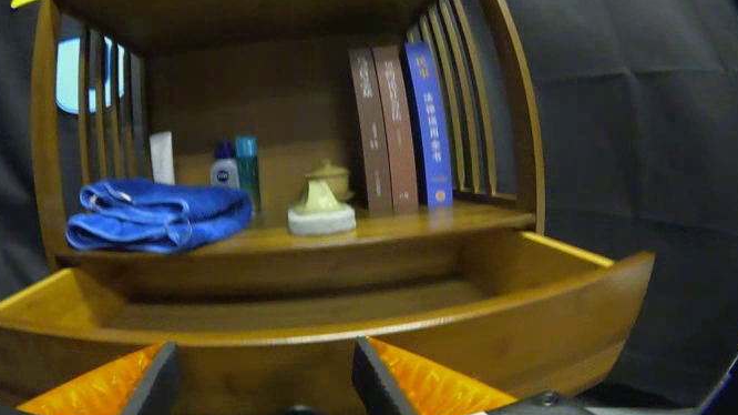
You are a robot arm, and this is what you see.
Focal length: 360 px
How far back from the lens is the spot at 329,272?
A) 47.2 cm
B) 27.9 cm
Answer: A) 47.2 cm
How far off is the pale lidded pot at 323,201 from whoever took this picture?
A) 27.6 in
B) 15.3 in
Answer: B) 15.3 in
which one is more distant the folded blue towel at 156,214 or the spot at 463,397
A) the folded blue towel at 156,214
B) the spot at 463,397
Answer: A) the folded blue towel at 156,214
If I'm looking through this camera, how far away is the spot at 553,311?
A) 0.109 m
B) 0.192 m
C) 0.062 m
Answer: B) 0.192 m
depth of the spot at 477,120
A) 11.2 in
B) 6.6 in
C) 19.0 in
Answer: C) 19.0 in
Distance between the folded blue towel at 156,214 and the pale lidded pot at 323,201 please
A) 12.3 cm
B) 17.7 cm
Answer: B) 17.7 cm
